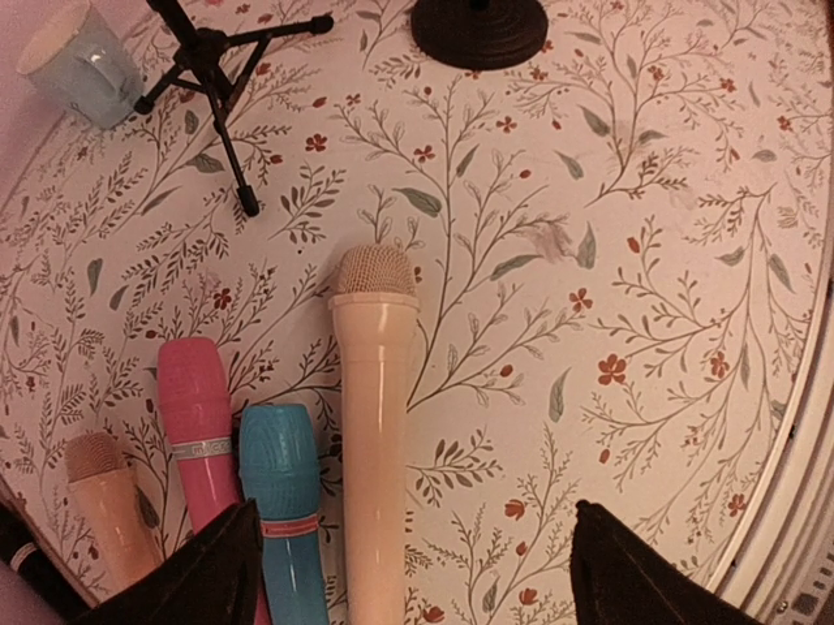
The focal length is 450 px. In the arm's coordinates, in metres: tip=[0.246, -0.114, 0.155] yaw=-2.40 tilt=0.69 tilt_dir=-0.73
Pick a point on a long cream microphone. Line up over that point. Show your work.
Long cream microphone: at (374, 305)
Spot straight below the gripper: (437, 461)
Offset right in the image ≈ -0.028 m
Offset up in the image ≈ 0.082 m
Image right, in the arm's axes = (cos(yaw), sin(yaw)) = (cos(-2.40), sin(-2.40)) = (-0.737, -0.675)
Image up, in the arm's axes = (-sin(yaw), cos(yaw)) = (0.675, -0.737)
Move = offset right × image right + offset up × image up = -0.028 × (-0.737, -0.675) + 0.082 × (0.675, -0.737) = (0.076, -0.042) m
Target = tip + move = (0.246, -0.114) + (0.076, -0.042) = (0.322, -0.156) m
Distance to move = √(0.076² + (-0.042)²) = 0.087 m
Lined up to begin with (within 0.02 m)? 0.087 ≥ 0.02, so no
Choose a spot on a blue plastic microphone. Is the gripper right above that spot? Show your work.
Blue plastic microphone: at (279, 456)
Spot straight below the gripper: (437, 461)
Offset right in the image ≈ -0.078 m
Offset up in the image ≈ 0.005 m
Image right, in the arm's axes = (cos(yaw), sin(yaw)) = (cos(-2.40), sin(-2.40)) = (-0.737, -0.675)
Image up, in the arm's axes = (-sin(yaw), cos(yaw)) = (0.675, -0.737)
Move = offset right × image right + offset up × image up = -0.078 × (-0.737, -0.675) + 0.005 × (0.675, -0.737) = (0.061, 0.049) m
Target = tip + move = (0.246, -0.114) + (0.061, 0.049) = (0.307, -0.065) m
Distance to move = √(0.061² + 0.049²) = 0.078 m
Lined up (within 0.02 m)? 0.078 ≥ 0.02, so no
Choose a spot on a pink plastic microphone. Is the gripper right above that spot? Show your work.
Pink plastic microphone: at (196, 402)
Spot straight below the gripper: (437, 461)
Offset right in the image ≈ -0.132 m
Offset up in the image ≈ 0.031 m
Image right, in the arm's axes = (cos(yaw), sin(yaw)) = (cos(-2.40), sin(-2.40)) = (-0.737, -0.675)
Image up, in the arm's axes = (-sin(yaw), cos(yaw)) = (0.675, -0.737)
Move = offset right × image right + offset up × image up = -0.132 × (-0.737, -0.675) + 0.031 × (0.675, -0.737) = (0.118, 0.066) m
Target = tip + move = (0.246, -0.114) + (0.118, 0.066) = (0.364, -0.048) m
Distance to move = √(0.118² + 0.066²) = 0.135 m
Lined up (within 0.02 m)? 0.135 ≥ 0.02, so no
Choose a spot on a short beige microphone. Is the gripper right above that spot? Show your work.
Short beige microphone: at (102, 487)
Spot straight below the gripper: (437, 461)
Offset right in the image ≈ -0.205 m
Offset up in the image ≈ -0.029 m
Image right, in the arm's axes = (cos(yaw), sin(yaw)) = (cos(-2.40), sin(-2.40)) = (-0.737, -0.675)
Image up, in the arm's axes = (-sin(yaw), cos(yaw)) = (0.675, -0.737)
Move = offset right × image right + offset up × image up = -0.205 × (-0.737, -0.675) + (-0.029) × (0.675, -0.737) = (0.132, 0.160) m
Target = tip + move = (0.246, -0.114) + (0.132, 0.160) = (0.378, 0.046) m
Distance to move = √(0.132² + 0.160²) = 0.207 m
Lined up (within 0.02 m)? 0.207 ≥ 0.02, so no
